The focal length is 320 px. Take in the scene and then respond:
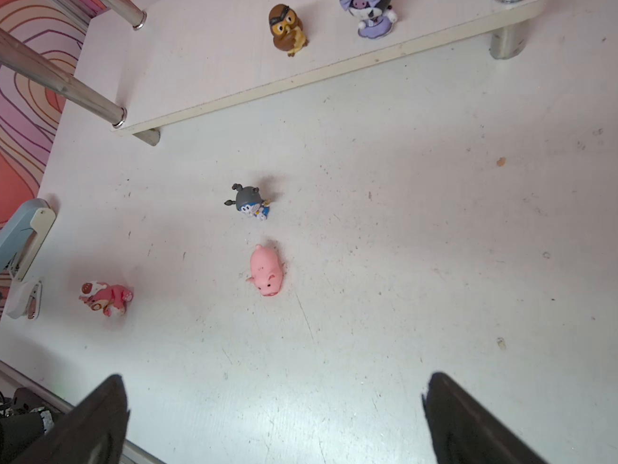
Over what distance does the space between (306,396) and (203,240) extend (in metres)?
0.212

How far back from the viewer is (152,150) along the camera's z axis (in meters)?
0.482

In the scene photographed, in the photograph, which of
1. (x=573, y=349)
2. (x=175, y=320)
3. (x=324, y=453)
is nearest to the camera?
(x=573, y=349)

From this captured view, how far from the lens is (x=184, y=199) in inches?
17.02

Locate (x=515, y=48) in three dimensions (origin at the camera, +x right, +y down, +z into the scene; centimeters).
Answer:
(18.1, -15.3, 29.6)

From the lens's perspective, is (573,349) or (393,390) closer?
(573,349)

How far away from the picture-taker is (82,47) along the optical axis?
0.657m

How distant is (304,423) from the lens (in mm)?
311

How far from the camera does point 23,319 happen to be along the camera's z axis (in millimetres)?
526

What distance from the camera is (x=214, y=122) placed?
0.440 meters

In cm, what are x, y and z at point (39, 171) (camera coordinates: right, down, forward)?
(-61.4, -12.7, 65.1)

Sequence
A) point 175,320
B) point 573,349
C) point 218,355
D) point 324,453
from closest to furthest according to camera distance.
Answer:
1. point 573,349
2. point 324,453
3. point 218,355
4. point 175,320

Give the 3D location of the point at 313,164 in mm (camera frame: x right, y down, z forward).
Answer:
(3, -73, 363)

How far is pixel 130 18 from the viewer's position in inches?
17.42

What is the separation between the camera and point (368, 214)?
328mm

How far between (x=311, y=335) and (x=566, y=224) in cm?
22.7

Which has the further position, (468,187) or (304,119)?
(304,119)

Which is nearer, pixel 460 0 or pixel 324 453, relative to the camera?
pixel 460 0

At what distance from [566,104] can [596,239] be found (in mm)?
106

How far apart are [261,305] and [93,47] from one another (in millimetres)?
695

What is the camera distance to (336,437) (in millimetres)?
298

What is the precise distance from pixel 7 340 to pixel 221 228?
1.625 ft

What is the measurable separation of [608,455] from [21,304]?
72.0 centimetres
